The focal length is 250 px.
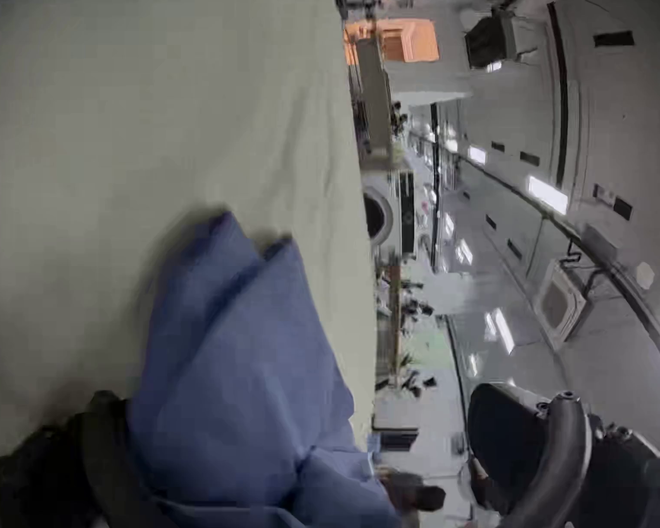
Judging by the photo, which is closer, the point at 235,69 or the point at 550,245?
the point at 235,69

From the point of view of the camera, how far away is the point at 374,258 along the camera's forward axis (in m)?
1.701

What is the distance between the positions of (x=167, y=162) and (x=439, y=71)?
21.727ft

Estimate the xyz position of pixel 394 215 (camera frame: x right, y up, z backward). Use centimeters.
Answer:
(40.2, 30.2, -147.8)

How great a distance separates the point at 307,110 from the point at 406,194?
1275 millimetres

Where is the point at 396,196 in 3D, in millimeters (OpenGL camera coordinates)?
(397, 407, -1405)

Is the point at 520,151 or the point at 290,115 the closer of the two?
the point at 290,115

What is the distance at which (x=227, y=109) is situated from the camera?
0.348ft

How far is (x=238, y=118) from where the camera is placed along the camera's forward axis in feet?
0.388

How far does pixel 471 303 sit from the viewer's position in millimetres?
6779

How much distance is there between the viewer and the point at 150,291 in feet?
0.237

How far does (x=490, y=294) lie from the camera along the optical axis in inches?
256.47

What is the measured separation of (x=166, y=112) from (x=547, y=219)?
16.299 feet

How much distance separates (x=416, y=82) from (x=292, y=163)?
20.786 ft

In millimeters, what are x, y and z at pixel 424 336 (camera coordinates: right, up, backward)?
(2412, -1843, -5783)

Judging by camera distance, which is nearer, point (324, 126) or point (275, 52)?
point (275, 52)

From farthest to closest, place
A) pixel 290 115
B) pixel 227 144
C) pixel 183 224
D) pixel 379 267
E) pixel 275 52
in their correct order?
1. pixel 379 267
2. pixel 290 115
3. pixel 275 52
4. pixel 227 144
5. pixel 183 224

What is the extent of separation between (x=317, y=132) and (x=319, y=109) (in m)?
0.042

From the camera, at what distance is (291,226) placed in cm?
21.2

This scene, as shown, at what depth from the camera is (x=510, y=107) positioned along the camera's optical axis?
5050 millimetres

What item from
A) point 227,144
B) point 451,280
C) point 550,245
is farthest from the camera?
point 451,280

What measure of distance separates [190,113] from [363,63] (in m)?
1.536

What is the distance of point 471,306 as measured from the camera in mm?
6827
